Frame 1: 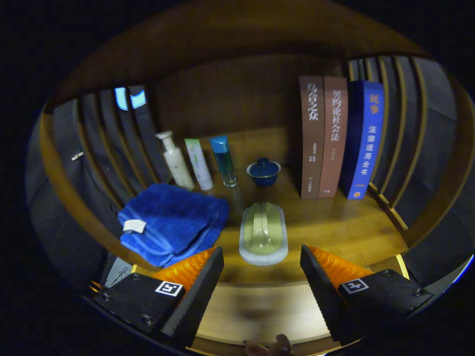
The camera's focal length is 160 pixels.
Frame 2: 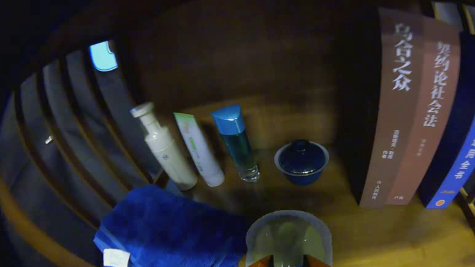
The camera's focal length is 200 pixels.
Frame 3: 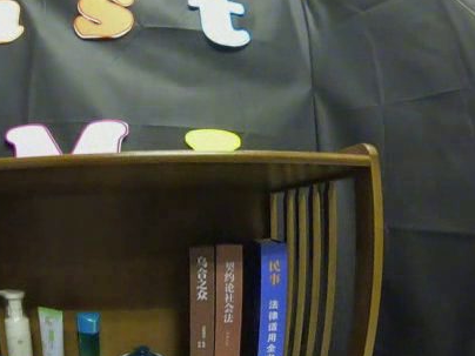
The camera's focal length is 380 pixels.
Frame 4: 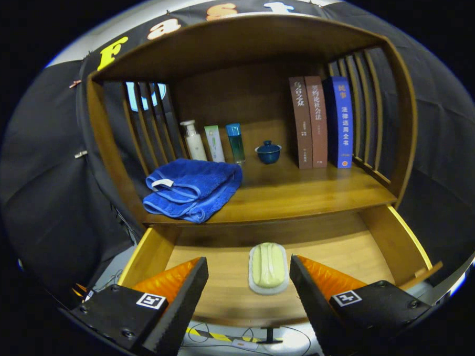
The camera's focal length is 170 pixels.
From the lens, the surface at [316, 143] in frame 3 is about 134.0 cm away.
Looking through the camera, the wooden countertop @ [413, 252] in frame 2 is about 11.7 cm away.
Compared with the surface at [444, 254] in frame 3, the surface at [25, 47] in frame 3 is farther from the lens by 27.4 cm.
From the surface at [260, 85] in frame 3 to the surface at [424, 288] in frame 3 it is 90.3 cm.
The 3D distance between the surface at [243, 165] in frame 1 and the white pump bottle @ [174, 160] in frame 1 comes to 19.6 cm.
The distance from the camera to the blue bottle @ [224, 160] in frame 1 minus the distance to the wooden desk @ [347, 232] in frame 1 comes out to 14.7 cm.
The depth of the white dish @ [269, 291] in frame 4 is 23.1 cm.
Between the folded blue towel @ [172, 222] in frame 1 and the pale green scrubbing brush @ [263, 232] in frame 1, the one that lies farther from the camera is the folded blue towel.
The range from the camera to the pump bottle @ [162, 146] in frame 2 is 29.6 cm.
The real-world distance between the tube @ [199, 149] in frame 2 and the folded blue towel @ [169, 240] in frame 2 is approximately 15.1 cm.
